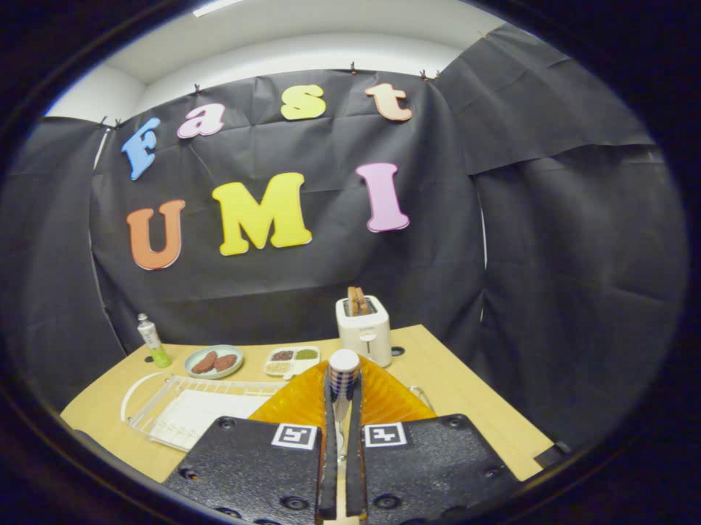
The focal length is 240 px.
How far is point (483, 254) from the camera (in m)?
0.873
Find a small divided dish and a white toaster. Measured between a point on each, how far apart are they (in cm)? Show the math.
Small divided dish: pixel (289, 359), depth ≈ 62.4 cm
White toaster: pixel (364, 329), depth ≈ 53.2 cm
Offset in the image plane ≈ 24.8 cm
Depth offset = 62.4 − 53.2 = 9.2 cm
Straight-line distance = √(offset in the image plane² + depth offset²) = √(24.8² + 9.2²) = 26.5 cm
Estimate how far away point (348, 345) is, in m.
0.547
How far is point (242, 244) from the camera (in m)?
0.786
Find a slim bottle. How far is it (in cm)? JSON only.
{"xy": [147, 327], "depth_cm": 49.6}
